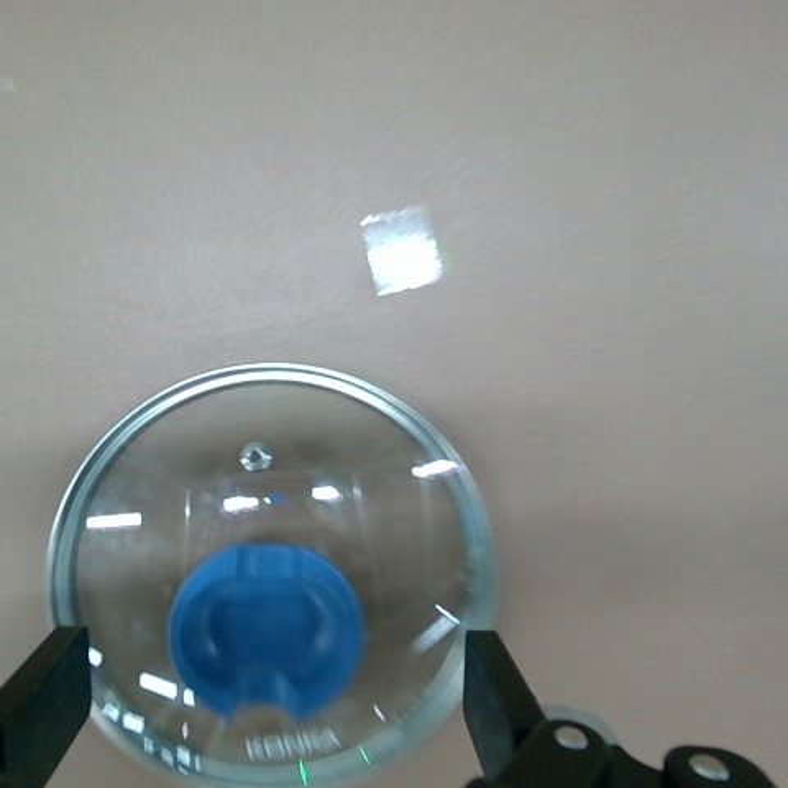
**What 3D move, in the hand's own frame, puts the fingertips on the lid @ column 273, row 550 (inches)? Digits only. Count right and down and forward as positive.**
[-0.2, -0.4, 1.8]

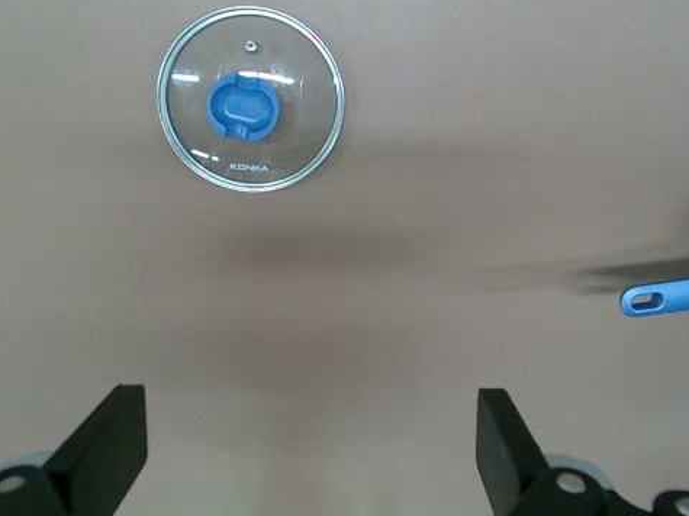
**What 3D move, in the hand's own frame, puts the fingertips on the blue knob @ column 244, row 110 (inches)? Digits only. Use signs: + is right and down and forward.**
[-3.1, -3.9, 12.6]

